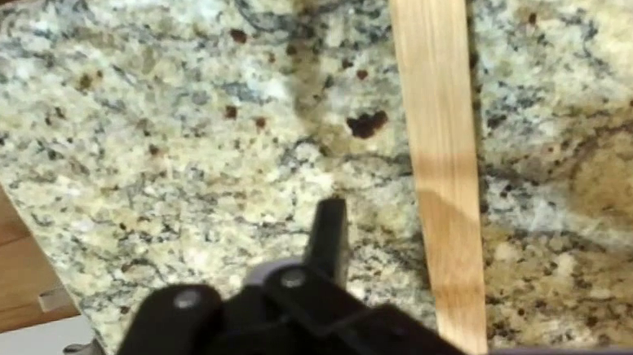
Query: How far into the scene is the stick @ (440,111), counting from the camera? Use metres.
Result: 0.197 metres
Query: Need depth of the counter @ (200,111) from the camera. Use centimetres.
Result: 22.1 centimetres
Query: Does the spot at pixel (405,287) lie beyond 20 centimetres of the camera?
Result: yes
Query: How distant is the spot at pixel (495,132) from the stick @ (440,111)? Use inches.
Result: 1.0 inches
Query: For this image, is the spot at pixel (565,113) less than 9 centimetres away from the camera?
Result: no
